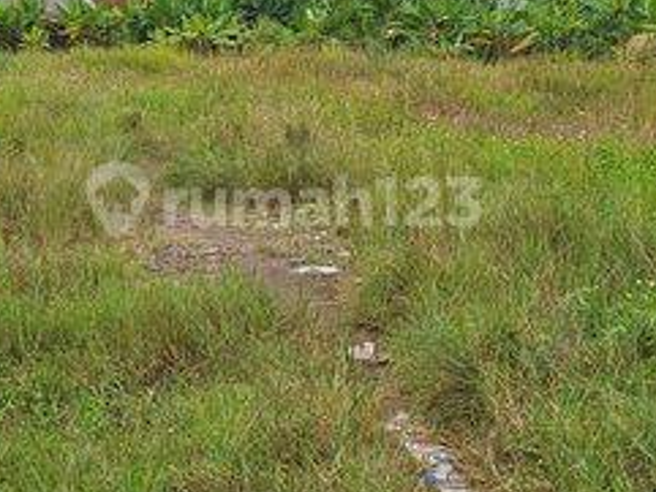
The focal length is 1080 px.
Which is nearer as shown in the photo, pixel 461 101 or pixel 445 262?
pixel 445 262

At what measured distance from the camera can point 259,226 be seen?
5.21 m

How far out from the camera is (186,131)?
23.8ft

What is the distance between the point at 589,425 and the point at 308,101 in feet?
19.4

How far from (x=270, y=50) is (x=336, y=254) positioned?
9.56 m

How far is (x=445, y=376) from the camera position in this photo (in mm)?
2987

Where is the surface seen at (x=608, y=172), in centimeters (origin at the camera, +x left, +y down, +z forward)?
(-141, -38, 553)

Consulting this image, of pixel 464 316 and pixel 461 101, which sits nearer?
pixel 464 316

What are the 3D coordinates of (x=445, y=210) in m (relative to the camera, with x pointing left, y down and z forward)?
(-0.52, -0.16, 4.85)

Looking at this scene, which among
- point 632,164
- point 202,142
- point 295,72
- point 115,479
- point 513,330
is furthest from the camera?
point 295,72

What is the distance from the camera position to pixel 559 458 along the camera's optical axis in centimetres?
243

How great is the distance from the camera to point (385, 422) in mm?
2821

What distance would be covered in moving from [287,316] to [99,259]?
90 centimetres

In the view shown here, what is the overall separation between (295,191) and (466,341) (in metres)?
2.82

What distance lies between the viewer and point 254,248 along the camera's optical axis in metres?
4.74

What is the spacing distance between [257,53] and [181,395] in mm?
11170

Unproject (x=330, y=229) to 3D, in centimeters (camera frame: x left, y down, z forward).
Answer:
(-1, -8, 508)

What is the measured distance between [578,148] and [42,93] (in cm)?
457

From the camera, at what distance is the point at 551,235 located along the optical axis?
13.7 ft

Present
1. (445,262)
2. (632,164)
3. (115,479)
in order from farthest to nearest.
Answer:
(632,164)
(445,262)
(115,479)

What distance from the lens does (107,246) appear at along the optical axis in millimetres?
4477

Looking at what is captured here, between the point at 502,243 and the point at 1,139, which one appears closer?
the point at 502,243

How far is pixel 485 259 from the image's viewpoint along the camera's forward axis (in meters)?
3.87
